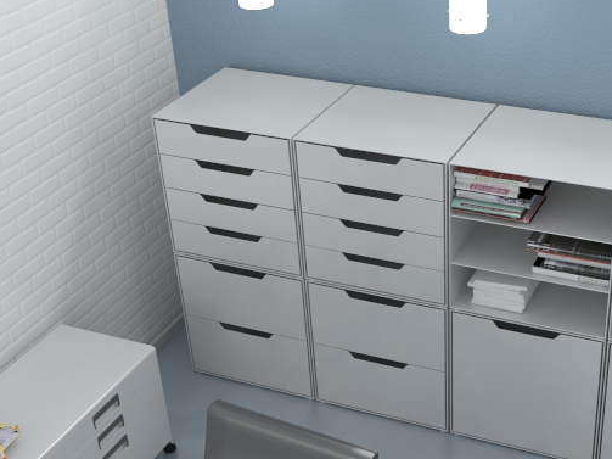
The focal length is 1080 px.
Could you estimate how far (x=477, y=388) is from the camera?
3.92 meters

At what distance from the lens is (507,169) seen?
3.46 meters

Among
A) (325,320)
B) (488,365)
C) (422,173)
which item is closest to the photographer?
(422,173)

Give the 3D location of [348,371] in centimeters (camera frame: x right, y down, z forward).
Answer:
(17, 55, 418)

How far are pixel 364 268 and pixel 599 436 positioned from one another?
3.42 ft

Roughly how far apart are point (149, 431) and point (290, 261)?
80cm

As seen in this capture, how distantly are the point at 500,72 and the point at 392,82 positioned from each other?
440 mm

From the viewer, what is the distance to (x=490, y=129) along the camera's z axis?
12.3 feet

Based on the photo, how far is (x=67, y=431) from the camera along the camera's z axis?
3.53 m

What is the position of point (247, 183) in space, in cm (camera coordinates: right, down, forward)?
(-21, -16, 397)

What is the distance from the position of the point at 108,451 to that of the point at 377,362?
4.06 feet

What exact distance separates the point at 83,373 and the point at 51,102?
95 centimetres

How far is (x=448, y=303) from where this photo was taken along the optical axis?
3.81 m

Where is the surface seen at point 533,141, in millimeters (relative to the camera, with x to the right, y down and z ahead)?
(772, -299, 3634)

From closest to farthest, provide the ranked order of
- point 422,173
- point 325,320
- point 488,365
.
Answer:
point 422,173 < point 488,365 < point 325,320

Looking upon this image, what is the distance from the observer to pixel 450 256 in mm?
3701

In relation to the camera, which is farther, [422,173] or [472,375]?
[472,375]

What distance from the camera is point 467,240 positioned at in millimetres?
3837

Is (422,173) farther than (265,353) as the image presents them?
No

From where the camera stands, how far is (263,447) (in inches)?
108

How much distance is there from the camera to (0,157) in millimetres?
3756

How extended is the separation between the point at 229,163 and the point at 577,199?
125cm
